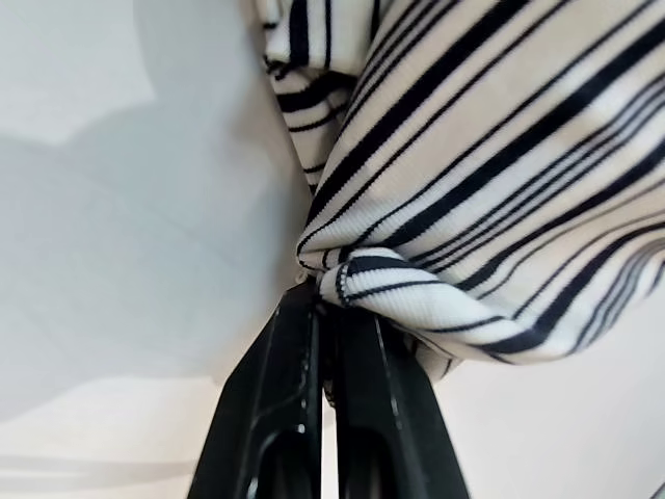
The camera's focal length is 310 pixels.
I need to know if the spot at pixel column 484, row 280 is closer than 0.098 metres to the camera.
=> Yep.
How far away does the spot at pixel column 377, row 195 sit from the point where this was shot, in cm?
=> 7.7 centimetres.
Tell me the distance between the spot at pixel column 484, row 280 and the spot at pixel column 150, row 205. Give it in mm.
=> 93 millimetres.
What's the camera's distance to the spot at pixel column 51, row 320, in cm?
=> 9.4 centimetres.
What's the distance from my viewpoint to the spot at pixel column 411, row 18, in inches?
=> 2.5 inches.
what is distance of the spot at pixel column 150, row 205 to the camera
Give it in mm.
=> 92 millimetres.
